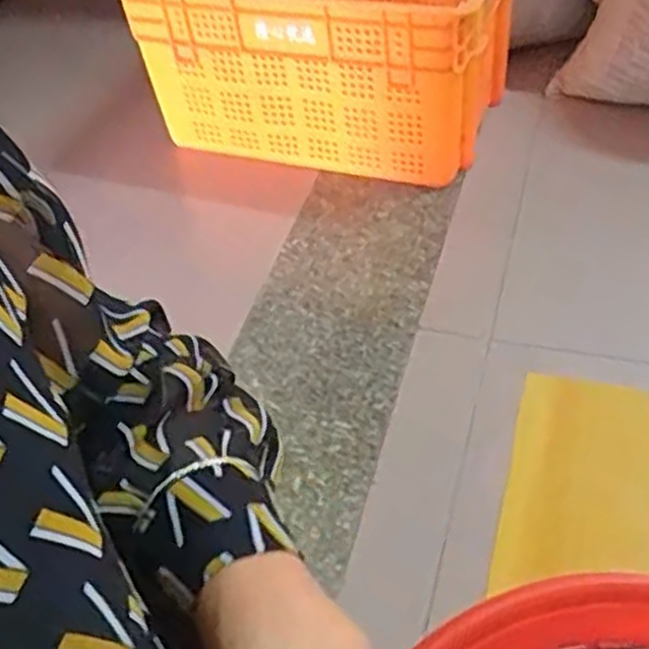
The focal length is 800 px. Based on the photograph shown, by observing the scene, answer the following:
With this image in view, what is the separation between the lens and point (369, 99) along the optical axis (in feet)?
4.044

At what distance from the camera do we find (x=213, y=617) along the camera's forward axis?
0.252 meters

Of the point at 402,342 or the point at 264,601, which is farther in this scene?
the point at 402,342

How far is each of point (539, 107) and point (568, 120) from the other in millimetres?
60

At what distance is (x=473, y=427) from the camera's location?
3.454 ft

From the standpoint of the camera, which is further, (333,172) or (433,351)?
(333,172)

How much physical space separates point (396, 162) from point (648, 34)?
0.463 meters

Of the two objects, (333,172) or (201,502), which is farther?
(333,172)

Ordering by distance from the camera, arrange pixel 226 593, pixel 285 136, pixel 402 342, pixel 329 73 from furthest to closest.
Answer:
pixel 285 136 → pixel 329 73 → pixel 402 342 → pixel 226 593

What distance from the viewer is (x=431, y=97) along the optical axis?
118.7 cm

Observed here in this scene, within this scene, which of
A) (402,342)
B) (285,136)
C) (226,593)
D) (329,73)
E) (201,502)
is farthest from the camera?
(285,136)

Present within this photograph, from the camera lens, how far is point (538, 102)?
4.911ft

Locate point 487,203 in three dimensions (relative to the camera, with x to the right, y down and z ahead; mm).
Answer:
(326, -240, 1582)

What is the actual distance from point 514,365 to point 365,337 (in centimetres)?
20.9

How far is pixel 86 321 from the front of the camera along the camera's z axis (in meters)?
0.298

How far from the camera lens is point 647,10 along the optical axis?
127.2cm

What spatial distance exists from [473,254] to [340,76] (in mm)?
524

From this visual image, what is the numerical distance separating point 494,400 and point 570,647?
0.753 m

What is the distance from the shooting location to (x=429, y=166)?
1301 mm

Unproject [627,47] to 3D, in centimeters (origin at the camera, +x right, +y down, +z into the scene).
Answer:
(51.5, -47.2, 134.7)

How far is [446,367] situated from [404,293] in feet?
0.433

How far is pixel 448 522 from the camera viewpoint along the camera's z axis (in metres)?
0.999

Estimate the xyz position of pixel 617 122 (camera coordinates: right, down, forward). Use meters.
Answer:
(0.546, -0.375, 1.471)
